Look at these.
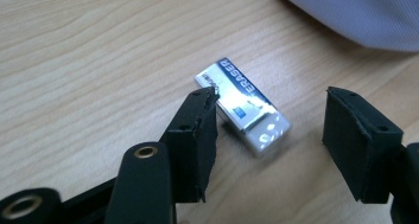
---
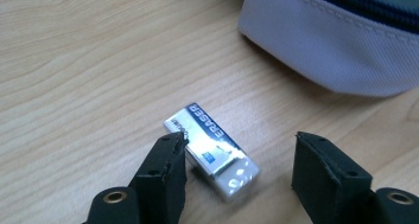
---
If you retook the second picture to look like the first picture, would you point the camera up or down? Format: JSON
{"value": "down"}
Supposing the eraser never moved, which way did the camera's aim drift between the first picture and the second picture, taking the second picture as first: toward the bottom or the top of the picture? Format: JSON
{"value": "the bottom"}
